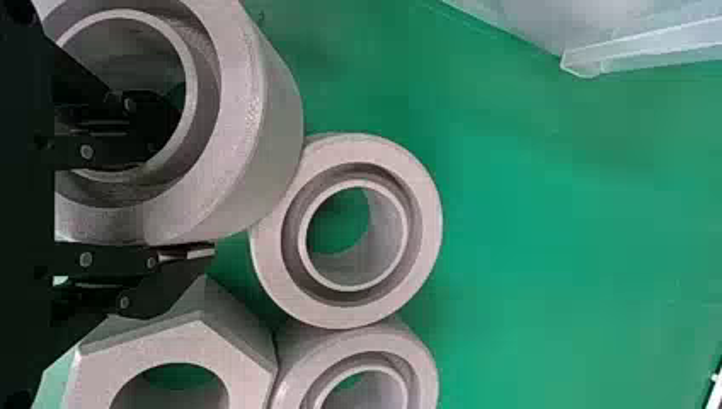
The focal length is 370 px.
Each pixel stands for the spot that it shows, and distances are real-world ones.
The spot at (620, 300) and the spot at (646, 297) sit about 3.4cm from each other.
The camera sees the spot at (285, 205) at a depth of 16.3cm.
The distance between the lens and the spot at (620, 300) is 33.4cm.
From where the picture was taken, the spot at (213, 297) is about 19.2cm away.
